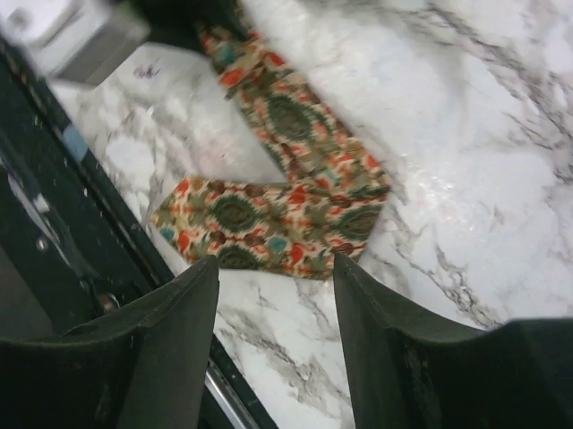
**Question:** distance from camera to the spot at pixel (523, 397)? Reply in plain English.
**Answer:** The distance from the camera to the spot at pixel (523, 397) comes out to 3.3 centimeters.

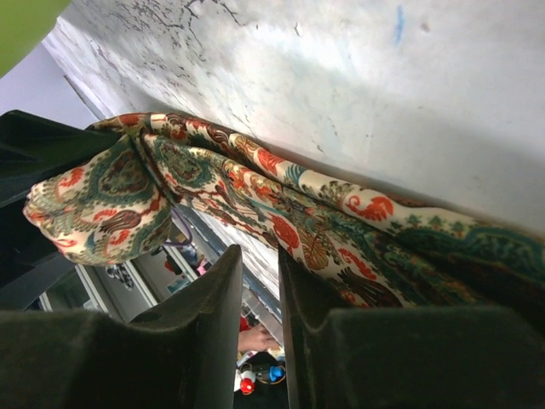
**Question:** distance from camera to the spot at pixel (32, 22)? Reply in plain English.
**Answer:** The distance from the camera to the spot at pixel (32, 22) comes out to 10.1 centimeters.

